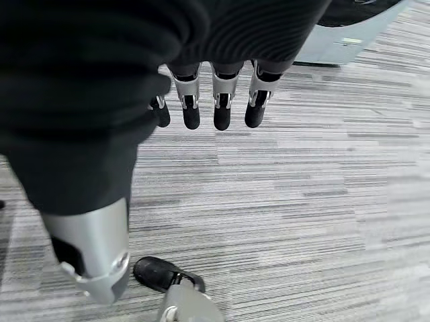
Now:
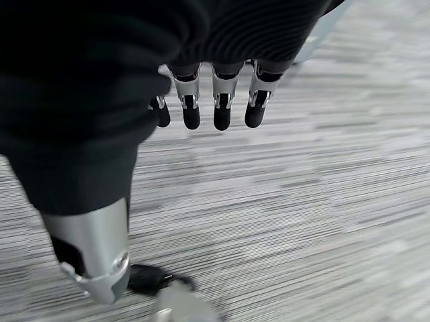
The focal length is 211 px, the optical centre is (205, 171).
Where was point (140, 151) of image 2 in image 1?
[162, 143]
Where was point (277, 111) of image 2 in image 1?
[310, 115]
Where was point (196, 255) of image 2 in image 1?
[207, 255]
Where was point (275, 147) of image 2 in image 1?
[302, 152]
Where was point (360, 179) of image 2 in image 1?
[392, 195]
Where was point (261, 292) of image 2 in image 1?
[270, 301]
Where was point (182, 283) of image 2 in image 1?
[191, 282]
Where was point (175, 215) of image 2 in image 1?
[190, 212]
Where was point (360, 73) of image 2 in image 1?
[405, 79]
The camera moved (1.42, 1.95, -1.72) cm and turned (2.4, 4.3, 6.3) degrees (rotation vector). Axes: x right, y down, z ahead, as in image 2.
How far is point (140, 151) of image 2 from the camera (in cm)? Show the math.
Same point in image 1: (162, 143)
Lens distortion: small
Without the rotation = (162, 143) rotated by (-2.4, -4.3, -6.3) degrees = (143, 157)
Disparity in y = 157 - 151 = 6 px, too small to triangulate
Depth by eye ≈ 65.5 cm
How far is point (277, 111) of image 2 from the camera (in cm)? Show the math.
Same point in image 1: (310, 115)
Lens distortion: small
Without the rotation = (310, 115) rotated by (-2.4, -4.3, -6.3) degrees = (284, 116)
Disparity in x = 284 - 277 = 7 px, too small to triangulate
Depth by eye ≈ 83.9 cm
